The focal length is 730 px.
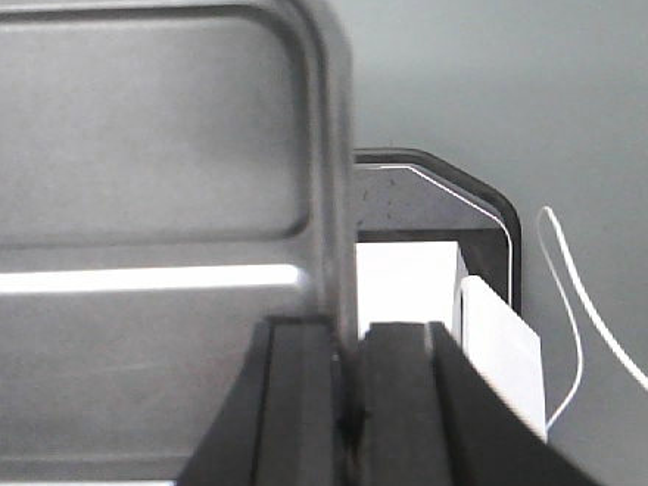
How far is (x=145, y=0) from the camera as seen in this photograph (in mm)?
112

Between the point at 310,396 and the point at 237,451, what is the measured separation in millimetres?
14

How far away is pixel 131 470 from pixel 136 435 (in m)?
0.011

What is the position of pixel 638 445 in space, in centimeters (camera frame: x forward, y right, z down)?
(135.6, 57.0, 36.5)

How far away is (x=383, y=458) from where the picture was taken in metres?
0.091

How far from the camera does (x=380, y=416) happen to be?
0.321 feet

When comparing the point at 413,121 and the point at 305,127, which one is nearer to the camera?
the point at 305,127

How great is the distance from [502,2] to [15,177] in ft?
2.902

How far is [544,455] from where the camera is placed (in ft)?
0.276

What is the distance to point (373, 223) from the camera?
3.794ft

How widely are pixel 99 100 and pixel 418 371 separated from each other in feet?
0.204

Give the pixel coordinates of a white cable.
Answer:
[629, 367]

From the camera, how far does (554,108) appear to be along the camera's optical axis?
0.906 meters

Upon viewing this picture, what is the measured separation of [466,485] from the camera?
81 mm

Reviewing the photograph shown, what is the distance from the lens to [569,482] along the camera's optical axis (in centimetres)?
7.9

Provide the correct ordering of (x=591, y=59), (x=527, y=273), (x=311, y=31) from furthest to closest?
(x=527, y=273)
(x=591, y=59)
(x=311, y=31)

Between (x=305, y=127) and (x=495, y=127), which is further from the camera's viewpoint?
(x=495, y=127)

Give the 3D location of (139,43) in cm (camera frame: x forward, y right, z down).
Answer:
(11.2, -2.9, -3.1)
